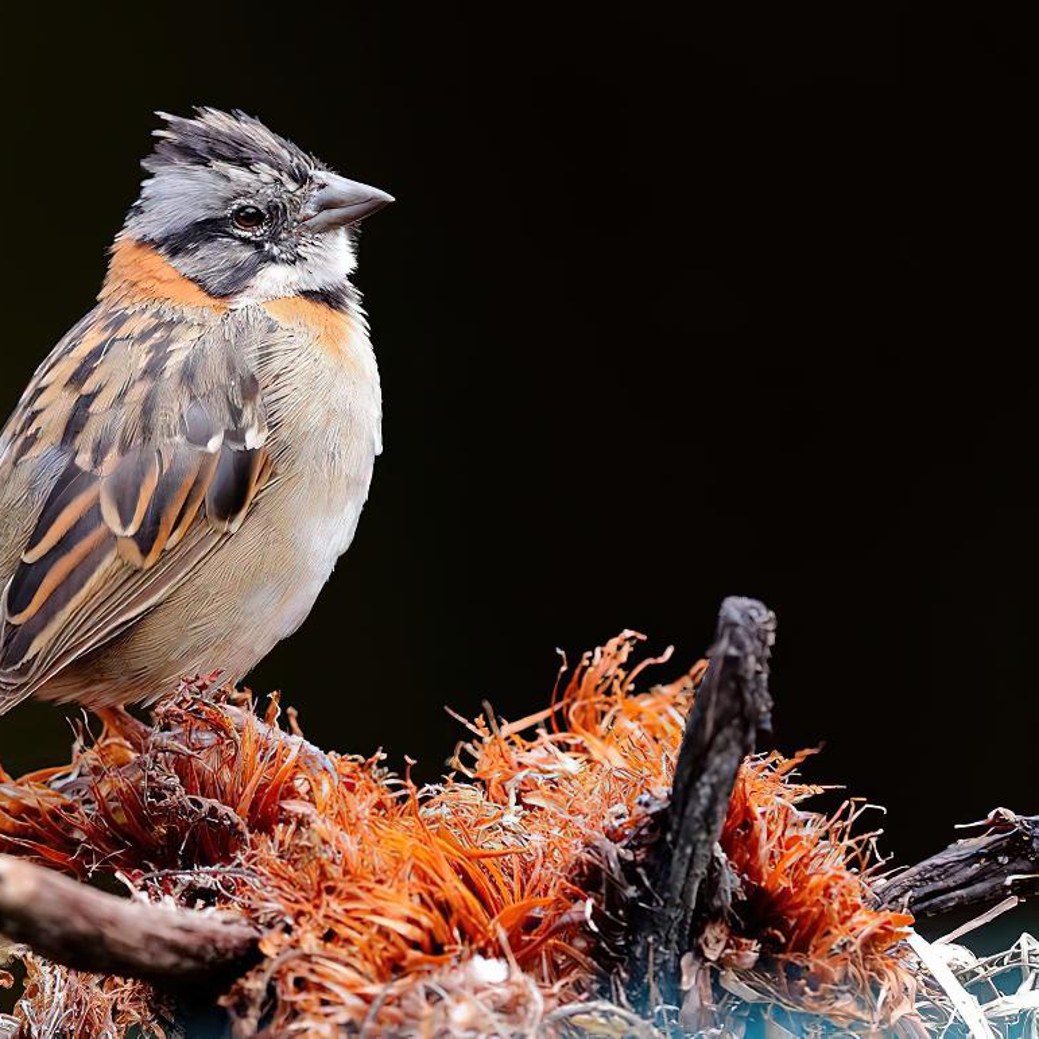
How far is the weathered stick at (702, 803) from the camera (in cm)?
309.3
